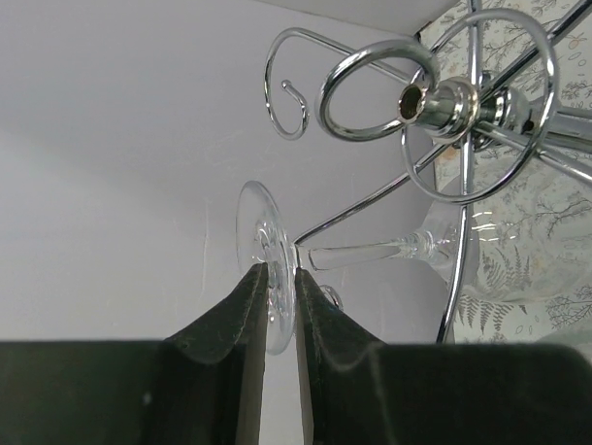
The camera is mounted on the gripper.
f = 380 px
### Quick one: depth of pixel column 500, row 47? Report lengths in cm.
45.7 cm.

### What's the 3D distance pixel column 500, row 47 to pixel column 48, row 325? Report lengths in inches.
23.1 in.

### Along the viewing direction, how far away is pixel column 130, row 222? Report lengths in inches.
16.2 in.

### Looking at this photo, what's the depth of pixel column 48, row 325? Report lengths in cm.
36.7 cm.

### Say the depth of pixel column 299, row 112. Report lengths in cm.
51.1 cm.

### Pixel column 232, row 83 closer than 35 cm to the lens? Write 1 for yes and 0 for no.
0

